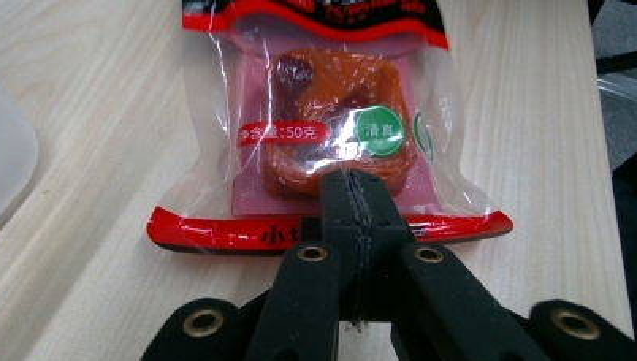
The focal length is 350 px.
1. In terms of distance from the camera, does the spot at pixel (27, 162) exceed the spot at pixel (487, 7)? Reply YES or NO.
NO
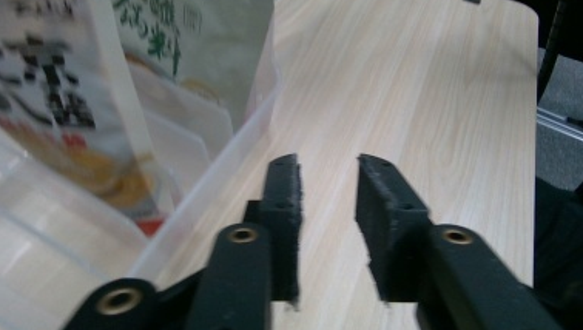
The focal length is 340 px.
2. In terms of distance from the camera, does the spot at pixel (292, 148) exceed the spot at pixel (309, 315)? Reply YES or NO.
YES
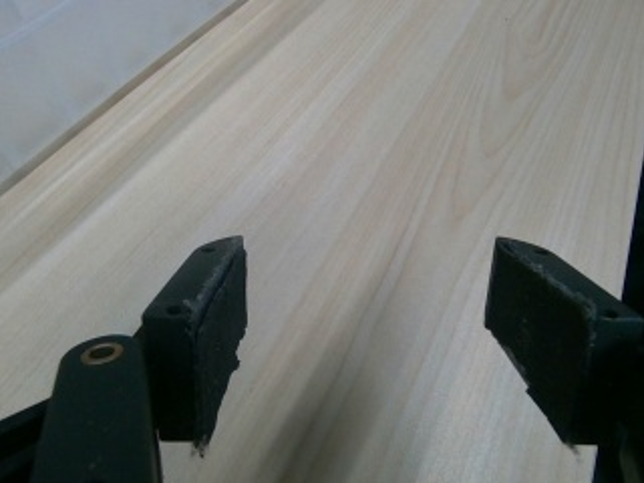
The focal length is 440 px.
3. In terms of distance from the camera, does the spot at pixel (546, 316) exceed the spot at pixel (335, 355)? Reply YES or NO.
NO
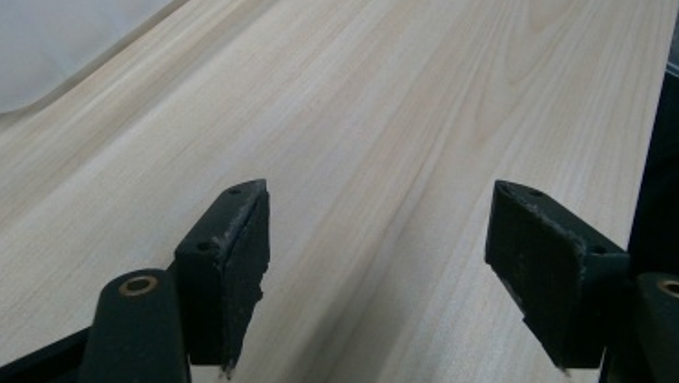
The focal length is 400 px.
4. In terms of distance from the camera, does the spot at pixel (652, 31) exceed the spot at pixel (278, 135)? Reply YES or NO.
YES
